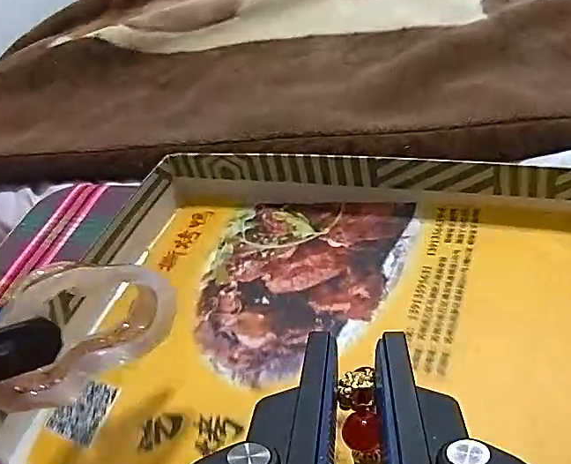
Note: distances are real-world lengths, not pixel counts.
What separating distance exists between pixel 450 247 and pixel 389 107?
24.1 centimetres

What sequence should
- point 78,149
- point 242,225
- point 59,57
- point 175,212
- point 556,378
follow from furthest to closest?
point 59,57, point 78,149, point 175,212, point 242,225, point 556,378

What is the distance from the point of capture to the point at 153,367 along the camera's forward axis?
277mm

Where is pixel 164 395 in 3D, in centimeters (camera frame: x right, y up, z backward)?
(-6.2, -8.2, -26.1)

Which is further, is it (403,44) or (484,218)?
(403,44)

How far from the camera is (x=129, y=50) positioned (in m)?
0.678

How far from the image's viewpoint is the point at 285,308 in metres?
0.281

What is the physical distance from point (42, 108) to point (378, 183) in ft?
1.627

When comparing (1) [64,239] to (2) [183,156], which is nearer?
(2) [183,156]

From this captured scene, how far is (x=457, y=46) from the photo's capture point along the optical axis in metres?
0.536

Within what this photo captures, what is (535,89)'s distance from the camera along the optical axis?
1.477 feet

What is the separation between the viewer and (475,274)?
26.3 centimetres

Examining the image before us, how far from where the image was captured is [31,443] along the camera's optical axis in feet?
0.855

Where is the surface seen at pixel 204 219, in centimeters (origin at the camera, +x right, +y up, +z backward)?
(-5.4, 0.8, -36.0)

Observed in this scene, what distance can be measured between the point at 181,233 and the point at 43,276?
159 millimetres

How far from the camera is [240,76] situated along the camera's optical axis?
1.964 ft

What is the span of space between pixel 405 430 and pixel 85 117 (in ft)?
1.947
